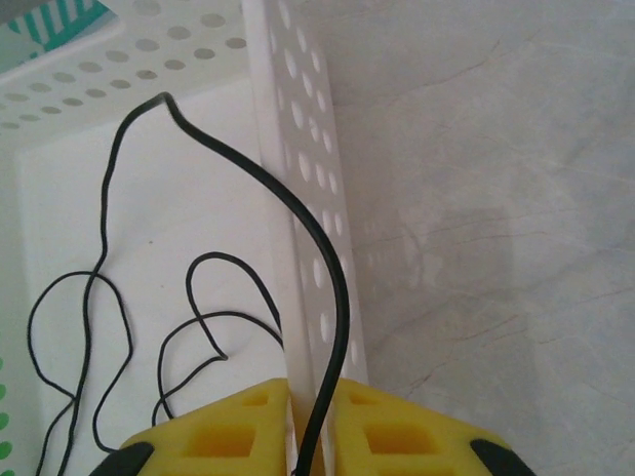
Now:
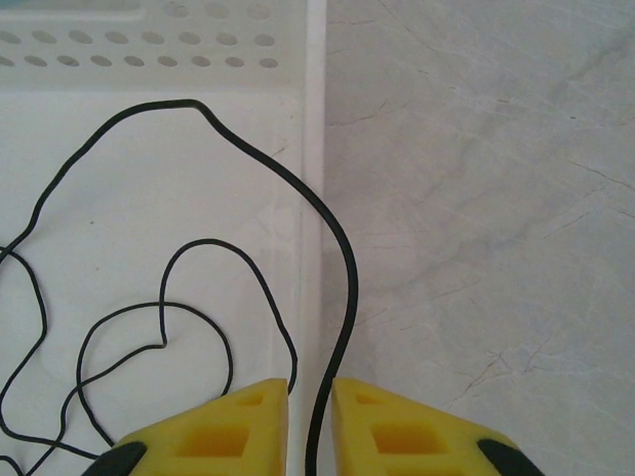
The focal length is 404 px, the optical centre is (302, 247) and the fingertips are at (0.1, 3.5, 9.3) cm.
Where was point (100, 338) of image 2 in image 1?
[173, 351]
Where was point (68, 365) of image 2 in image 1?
[152, 378]
